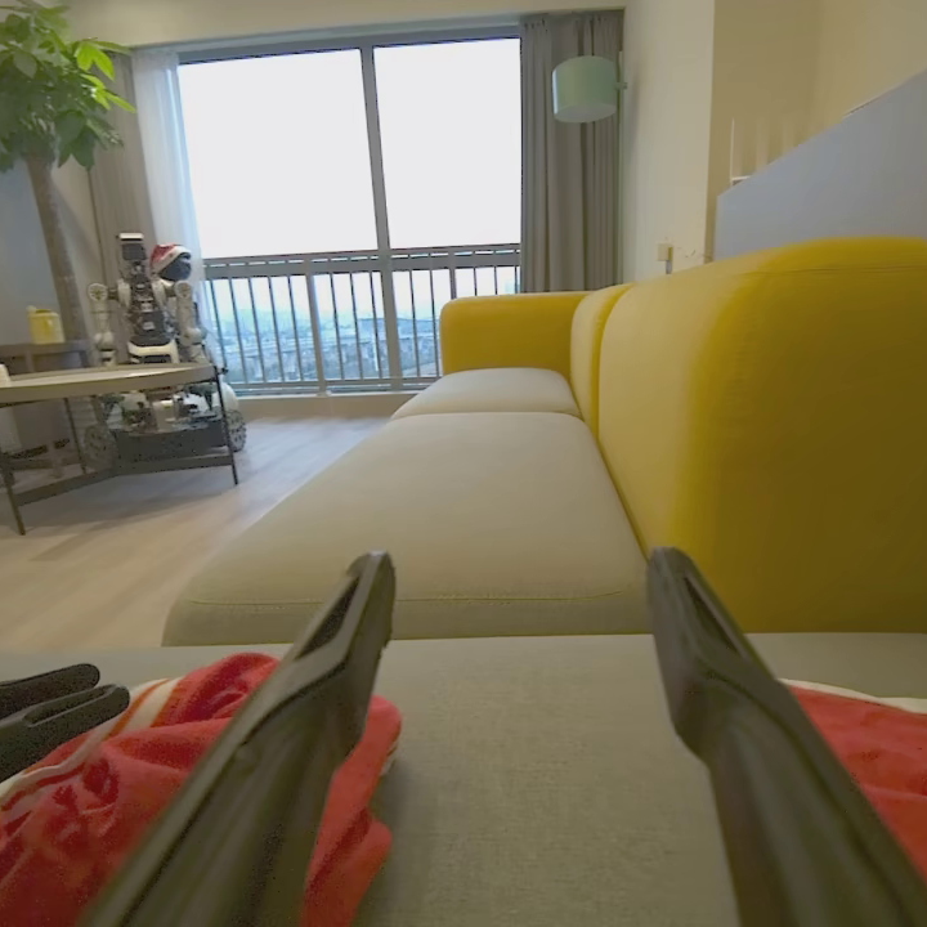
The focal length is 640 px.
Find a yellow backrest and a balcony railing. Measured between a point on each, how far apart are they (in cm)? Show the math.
Yellow backrest: pixel (822, 368), depth ≈ 54.3 cm
Balcony railing: pixel (312, 336), depth ≈ 408.1 cm
Gap across the image ≈ 185.0 cm
Depth gap = 408.1 - 54.3 = 353.8 cm
Straight-line distance = sqrt(gap across the image^2 + depth gap^2) = sqrt(185.0^2 + 353.8^2) = 399.2 cm
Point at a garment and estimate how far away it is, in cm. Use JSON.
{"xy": [66, 828], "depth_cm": 20.7}
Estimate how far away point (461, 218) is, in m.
3.834
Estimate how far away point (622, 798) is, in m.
0.316
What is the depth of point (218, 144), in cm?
380.0
